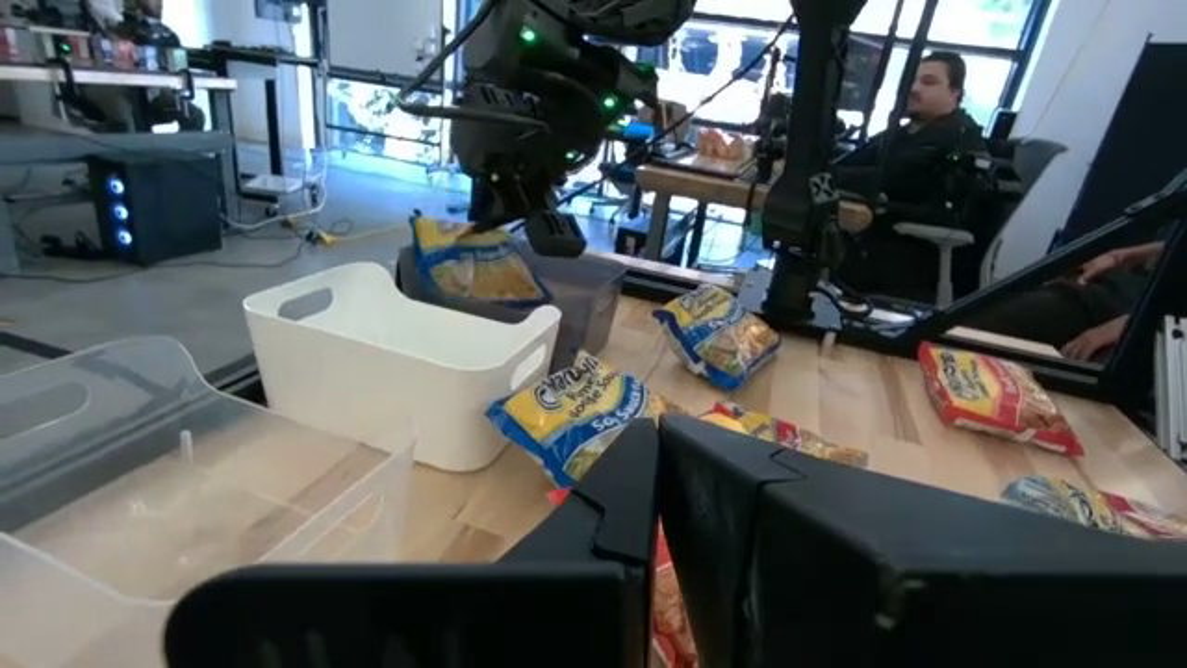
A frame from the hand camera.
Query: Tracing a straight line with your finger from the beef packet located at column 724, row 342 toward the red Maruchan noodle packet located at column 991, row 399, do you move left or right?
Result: right
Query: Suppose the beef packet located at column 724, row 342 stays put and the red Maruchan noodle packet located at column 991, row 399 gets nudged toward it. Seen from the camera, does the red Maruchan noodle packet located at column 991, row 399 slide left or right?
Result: left
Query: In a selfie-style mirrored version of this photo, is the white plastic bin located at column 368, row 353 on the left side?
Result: no
